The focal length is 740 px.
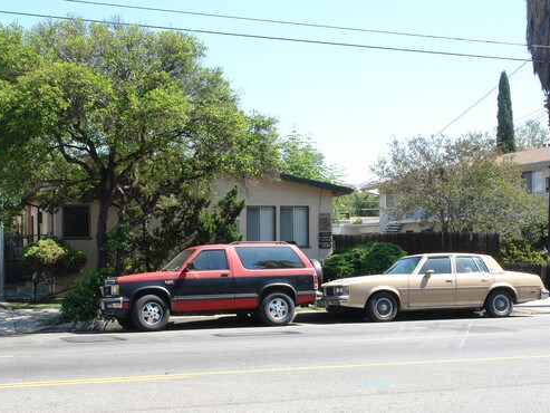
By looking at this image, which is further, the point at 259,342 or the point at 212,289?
the point at 212,289

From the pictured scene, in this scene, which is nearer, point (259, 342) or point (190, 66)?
point (259, 342)

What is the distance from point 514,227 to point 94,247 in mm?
13520

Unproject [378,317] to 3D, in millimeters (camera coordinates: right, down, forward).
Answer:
(2350, 2518, 16887)

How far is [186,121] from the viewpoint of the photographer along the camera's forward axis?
54.8 feet

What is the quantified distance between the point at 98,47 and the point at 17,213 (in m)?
12.3

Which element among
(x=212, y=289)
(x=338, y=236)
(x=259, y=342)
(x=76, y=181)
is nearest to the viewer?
(x=259, y=342)

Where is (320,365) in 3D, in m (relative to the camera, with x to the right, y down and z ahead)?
(0.63, 2.19, 10.23)

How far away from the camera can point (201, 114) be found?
1705cm

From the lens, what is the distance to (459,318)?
58.9 ft

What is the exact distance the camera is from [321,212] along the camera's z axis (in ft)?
80.9

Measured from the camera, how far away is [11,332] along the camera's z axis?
15700mm

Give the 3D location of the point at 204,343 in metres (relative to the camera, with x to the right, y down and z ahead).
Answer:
(-1.25, 2.43, 13.12)

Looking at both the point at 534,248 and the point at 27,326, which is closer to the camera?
the point at 27,326

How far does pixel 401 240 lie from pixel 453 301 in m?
7.14

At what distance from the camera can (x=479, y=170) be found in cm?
2315

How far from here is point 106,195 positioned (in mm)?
18485

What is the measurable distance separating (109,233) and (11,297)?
617 centimetres

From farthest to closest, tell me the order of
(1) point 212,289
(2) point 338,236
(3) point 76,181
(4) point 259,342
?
(2) point 338,236, (3) point 76,181, (1) point 212,289, (4) point 259,342

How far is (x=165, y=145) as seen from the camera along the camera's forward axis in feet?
57.2

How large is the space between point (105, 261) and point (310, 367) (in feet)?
33.2

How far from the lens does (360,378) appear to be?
361 inches

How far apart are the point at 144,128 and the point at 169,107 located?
1133 mm
